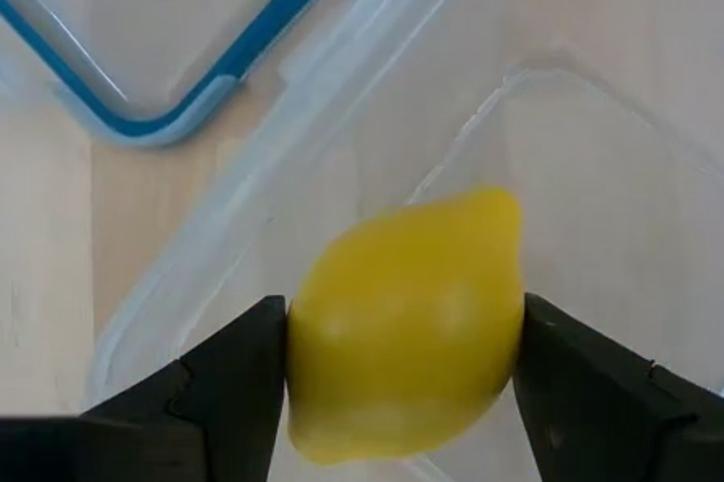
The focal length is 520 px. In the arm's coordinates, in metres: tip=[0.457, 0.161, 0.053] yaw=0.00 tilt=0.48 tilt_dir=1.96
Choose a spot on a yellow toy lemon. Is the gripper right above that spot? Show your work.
Yellow toy lemon: pixel (407, 307)
Where the gripper would land: (401, 320)
Error right in the image ≈ 0.004 m
Error up in the image ≈ 0.005 m
Image right, in the arm's axes = (cos(yaw), sin(yaw)) = (cos(0.00), sin(0.00)) = (1.000, 0.000)
Image up, in the arm's axes = (-sin(yaw), cos(yaw)) = (0.000, 1.000)
Move = error right × image right + error up × image up = 0.004 × (1.000, 0.000) + 0.005 × (0.000, 1.000) = (0.004, 0.005) m
Goal = tip + move = (0.457, 0.161) + (0.004, 0.005) = (0.461, 0.166) m
Distance to move = √(0.004² + 0.005²) = 0.006 m
Lined up (within 0.02 m)? 0.006 < 0.02, so yes
